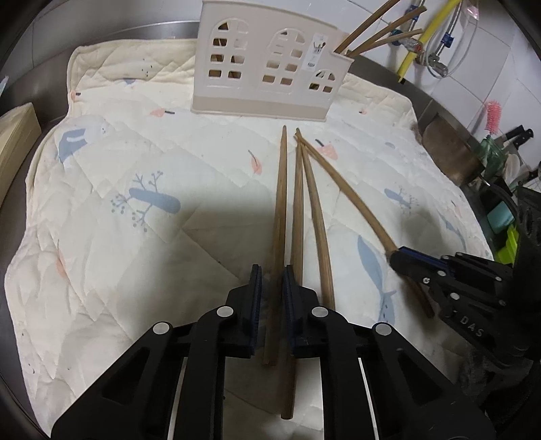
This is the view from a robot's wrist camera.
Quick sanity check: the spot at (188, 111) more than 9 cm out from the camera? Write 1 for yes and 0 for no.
1
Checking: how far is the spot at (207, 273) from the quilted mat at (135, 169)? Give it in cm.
11.2 cm
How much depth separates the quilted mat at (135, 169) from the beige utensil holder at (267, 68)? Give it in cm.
3.9 cm
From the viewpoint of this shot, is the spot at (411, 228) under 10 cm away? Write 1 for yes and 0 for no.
0
